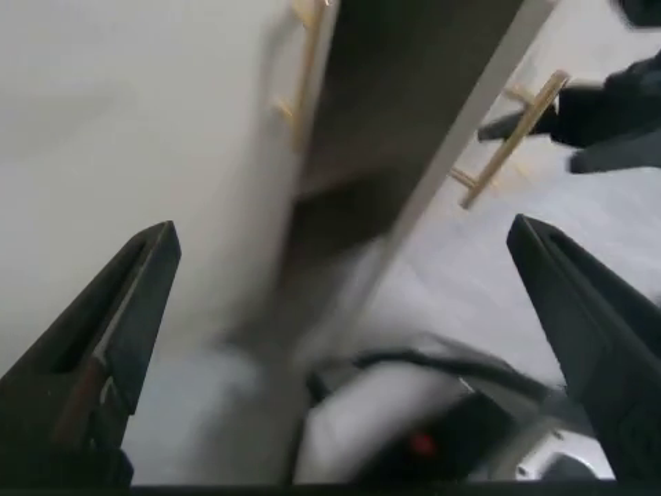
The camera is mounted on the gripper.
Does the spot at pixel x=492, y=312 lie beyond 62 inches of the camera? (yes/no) No.
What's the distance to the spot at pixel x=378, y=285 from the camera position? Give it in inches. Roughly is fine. About 39 inches.
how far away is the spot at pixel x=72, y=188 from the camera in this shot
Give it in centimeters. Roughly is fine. About 31 centimeters.
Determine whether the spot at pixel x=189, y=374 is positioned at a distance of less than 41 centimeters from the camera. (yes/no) No.
